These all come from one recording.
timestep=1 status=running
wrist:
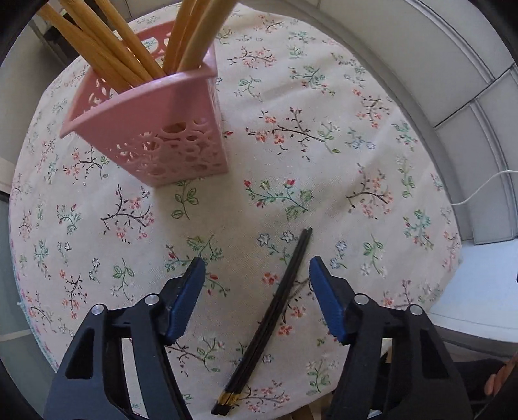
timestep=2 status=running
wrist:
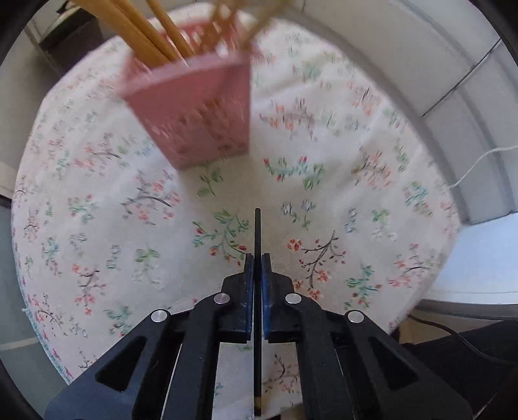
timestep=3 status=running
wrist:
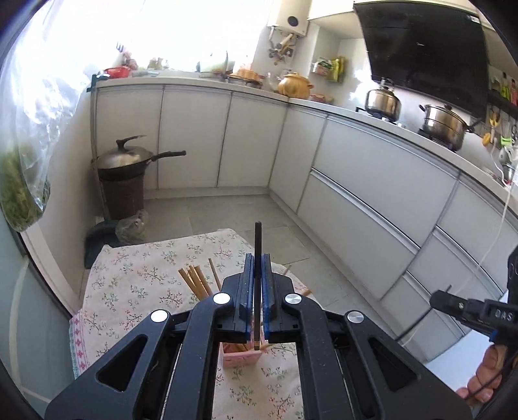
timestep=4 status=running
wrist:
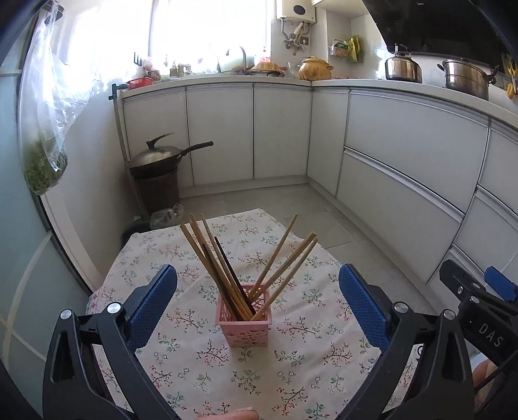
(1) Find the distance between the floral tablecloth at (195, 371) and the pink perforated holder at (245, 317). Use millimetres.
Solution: 140 mm
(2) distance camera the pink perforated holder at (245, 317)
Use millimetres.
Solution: 282 mm
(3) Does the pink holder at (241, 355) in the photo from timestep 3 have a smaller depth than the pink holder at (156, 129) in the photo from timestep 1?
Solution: nope
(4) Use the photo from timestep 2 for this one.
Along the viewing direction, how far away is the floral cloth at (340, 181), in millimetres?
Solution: 173 mm
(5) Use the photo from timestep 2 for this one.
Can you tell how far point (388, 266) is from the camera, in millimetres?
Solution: 158 mm
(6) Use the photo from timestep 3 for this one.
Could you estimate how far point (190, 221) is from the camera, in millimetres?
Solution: 1115 mm
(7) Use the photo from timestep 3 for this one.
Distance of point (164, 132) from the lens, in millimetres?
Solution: 989 mm
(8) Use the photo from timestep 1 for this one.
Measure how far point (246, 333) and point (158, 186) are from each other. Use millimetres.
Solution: 138 mm
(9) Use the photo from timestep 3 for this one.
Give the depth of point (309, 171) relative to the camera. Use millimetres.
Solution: 1115 mm
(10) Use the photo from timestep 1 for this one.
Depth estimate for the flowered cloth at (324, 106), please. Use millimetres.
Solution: 174 mm
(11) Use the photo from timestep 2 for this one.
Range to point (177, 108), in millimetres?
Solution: 100 mm
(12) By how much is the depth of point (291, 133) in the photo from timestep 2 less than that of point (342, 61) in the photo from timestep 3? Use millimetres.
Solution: 1051 mm
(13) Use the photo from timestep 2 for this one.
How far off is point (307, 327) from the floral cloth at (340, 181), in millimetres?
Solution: 144 mm
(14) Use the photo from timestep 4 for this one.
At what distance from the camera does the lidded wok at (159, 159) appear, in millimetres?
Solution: 843 mm
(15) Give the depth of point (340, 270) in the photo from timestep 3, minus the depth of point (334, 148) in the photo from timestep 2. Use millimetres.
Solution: 808 mm
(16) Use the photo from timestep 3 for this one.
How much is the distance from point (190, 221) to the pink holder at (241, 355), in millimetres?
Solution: 946 mm
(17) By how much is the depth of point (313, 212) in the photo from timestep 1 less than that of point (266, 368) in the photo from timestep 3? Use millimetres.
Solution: 161 mm
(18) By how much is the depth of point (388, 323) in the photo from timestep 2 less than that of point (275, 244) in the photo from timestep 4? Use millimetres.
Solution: 371 mm
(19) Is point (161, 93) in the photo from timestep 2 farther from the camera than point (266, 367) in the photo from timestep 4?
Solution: nope
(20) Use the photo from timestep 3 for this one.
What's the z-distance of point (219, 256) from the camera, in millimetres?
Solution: 567 mm
